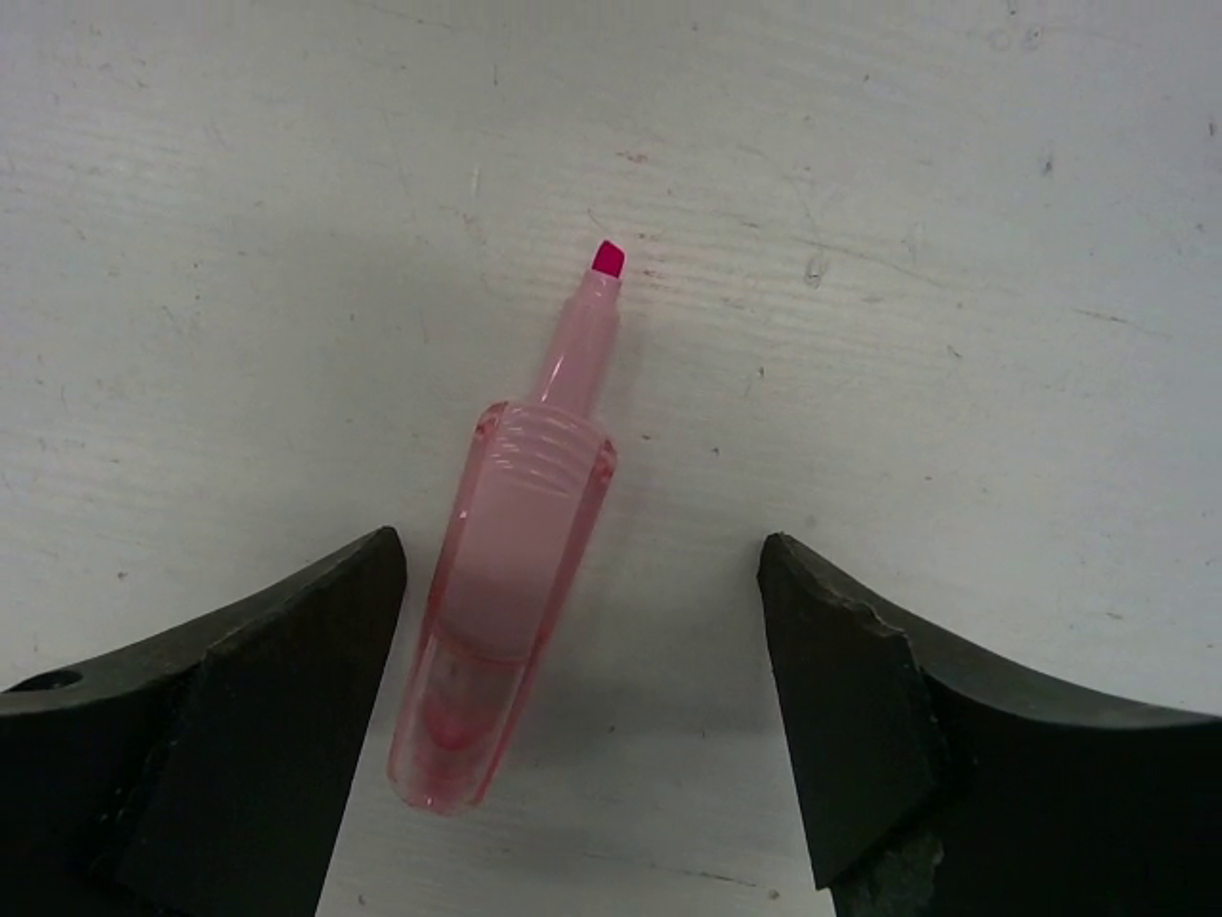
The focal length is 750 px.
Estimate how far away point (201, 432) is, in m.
0.15
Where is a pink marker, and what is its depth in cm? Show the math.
Location: (541, 459)
Edges: (425, 807), (612, 245)
Apparent span = √((612 - 425)² + (807 - 245)²) = 592 px
True span ≈ 11.5 cm
Depth = focal length × true span / apparent span = 750 × 11.5 / 592 = 14.6 cm
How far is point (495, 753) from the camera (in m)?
0.15
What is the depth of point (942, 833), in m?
0.07
